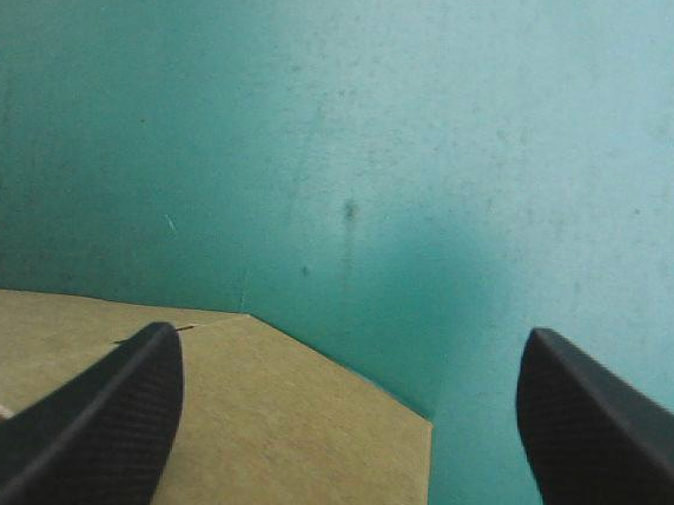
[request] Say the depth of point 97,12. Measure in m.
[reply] ~0.312 m
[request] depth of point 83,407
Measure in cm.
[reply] ~8.6 cm
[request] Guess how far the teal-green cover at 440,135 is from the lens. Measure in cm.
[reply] ~28.6 cm
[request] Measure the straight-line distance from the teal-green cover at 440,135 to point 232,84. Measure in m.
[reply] ~0.112 m
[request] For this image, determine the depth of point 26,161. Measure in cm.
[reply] ~32.1 cm
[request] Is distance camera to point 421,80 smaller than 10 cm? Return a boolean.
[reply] false
